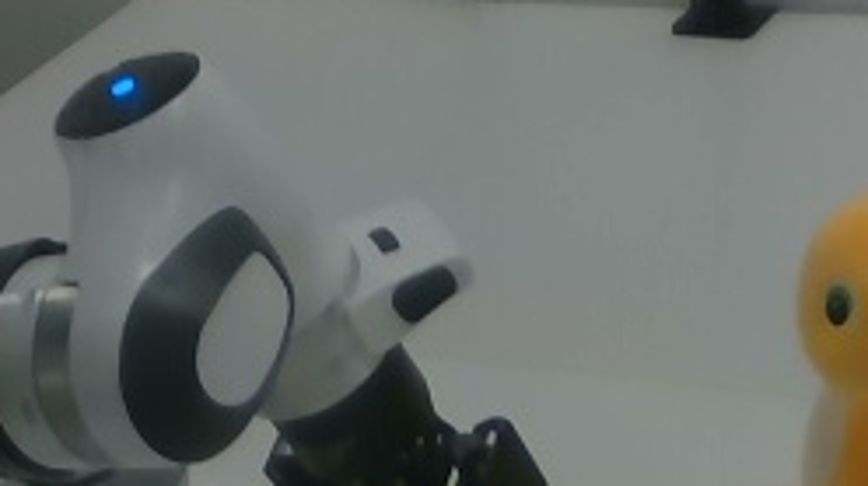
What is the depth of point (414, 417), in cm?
103.5
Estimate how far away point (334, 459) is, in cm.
103.1
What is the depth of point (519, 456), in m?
1.058
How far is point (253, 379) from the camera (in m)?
0.898
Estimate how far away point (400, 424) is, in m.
1.029
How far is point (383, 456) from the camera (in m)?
1.031
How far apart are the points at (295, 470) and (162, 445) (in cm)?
23.3
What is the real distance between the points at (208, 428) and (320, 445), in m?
0.143
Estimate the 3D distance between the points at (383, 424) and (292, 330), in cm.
8.1
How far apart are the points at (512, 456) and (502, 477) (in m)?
0.018
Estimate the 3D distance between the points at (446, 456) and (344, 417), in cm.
6.6
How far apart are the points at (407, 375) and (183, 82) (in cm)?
20.4
